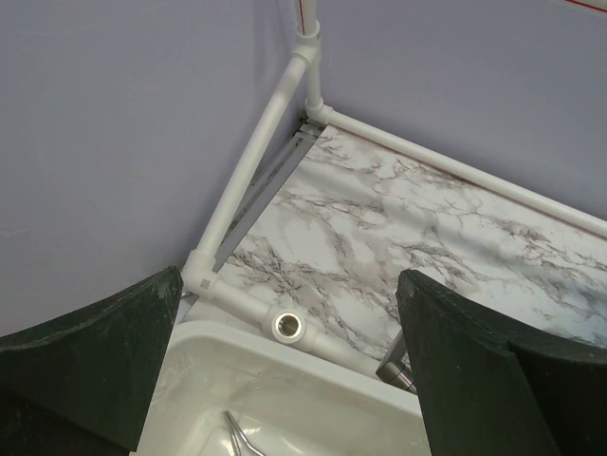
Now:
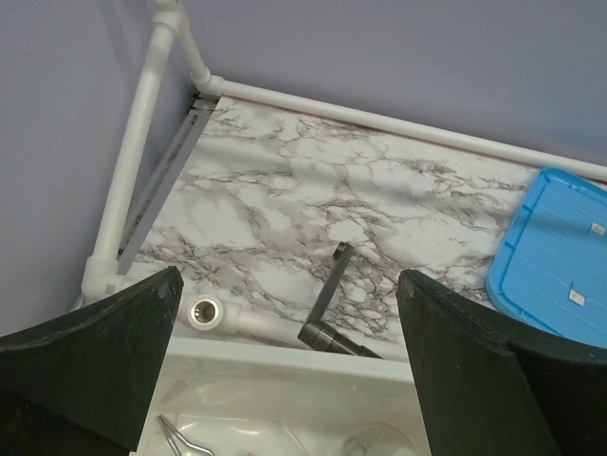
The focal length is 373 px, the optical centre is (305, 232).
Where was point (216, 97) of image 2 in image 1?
[322, 125]
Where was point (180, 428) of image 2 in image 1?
[244, 429]
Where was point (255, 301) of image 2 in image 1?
[330, 326]
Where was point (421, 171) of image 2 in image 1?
[513, 233]
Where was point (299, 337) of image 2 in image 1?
[377, 373]
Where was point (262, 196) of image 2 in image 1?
[351, 226]
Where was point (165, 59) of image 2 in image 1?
[295, 86]
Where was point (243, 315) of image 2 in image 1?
[319, 337]
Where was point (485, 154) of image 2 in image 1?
[584, 229]
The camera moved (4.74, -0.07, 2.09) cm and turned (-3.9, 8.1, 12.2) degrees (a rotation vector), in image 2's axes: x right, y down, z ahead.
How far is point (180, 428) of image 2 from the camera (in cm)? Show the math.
Match in image 1: (244, 429)
Lens distortion: small
Without the rotation = (244, 429) rotated by (3.9, -8.1, -12.2) degrees = (232, 416)
Shift in x = 232 - 180 = 52 px
Pixels from centre = 232 - 305 = -73 px
Depth = (focal length * move right - pixels from centre * move ahead) / shift = (373 * 4.74 - (-73) * 2.09) / 52 = (1768.02 - (-152.57)) / 52 = 1920.59 / 52 = 36.9 cm
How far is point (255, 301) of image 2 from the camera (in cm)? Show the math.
Match in image 1: (330, 326)
Lens distortion: small
Without the rotation = (330, 326) rotated by (3.9, -8.1, -12.2) degrees = (294, 298)
Shift in x = 294 - 255 = 39 px
Pixels from centre = 294 - 305 = -11 px
Depth = (focal length * move right - pixels from centre * move ahead) / shift = (373 * 4.74 - (-11) * 2.09) / 39 = (1768.02 - (-22.99)) / 39 = 1791.01 / 39 = 45.9 cm
